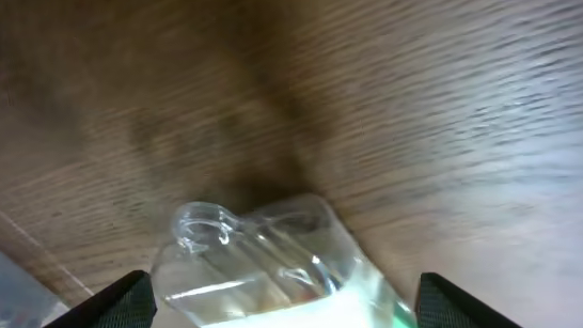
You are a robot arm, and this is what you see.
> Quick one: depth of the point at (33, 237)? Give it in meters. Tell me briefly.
Close to 0.150 meters.
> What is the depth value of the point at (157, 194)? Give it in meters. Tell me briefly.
0.132 meters.
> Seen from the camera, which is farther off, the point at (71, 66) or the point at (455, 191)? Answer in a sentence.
The point at (455, 191) is further away.
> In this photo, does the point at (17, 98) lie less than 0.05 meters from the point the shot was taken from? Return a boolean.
False
